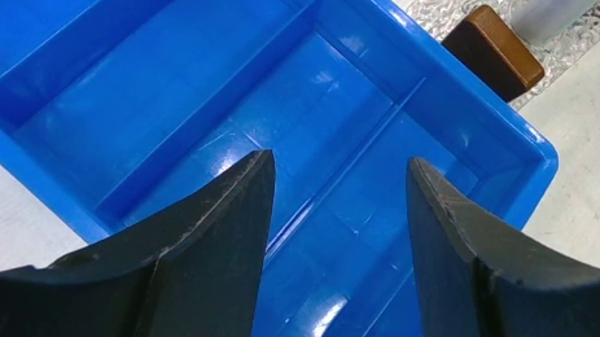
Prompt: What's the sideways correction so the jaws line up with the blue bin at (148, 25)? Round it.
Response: To line the gripper up with the blue bin at (148, 25), it needs to move 5 inches left.

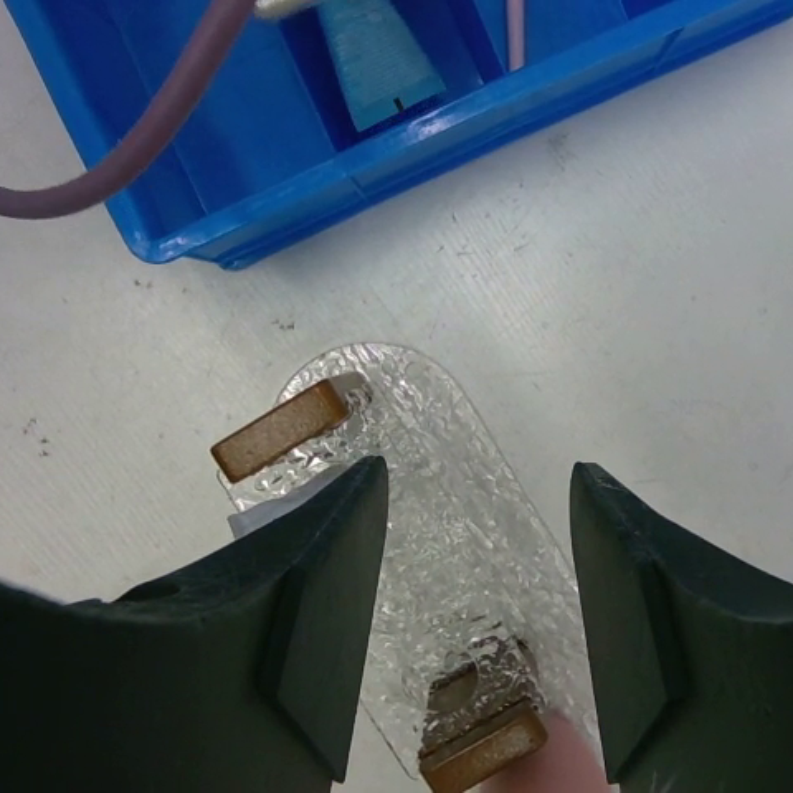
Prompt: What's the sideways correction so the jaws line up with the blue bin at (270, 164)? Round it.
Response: To line the gripper up with the blue bin at (270, 164), it needs to move 4 inches left.

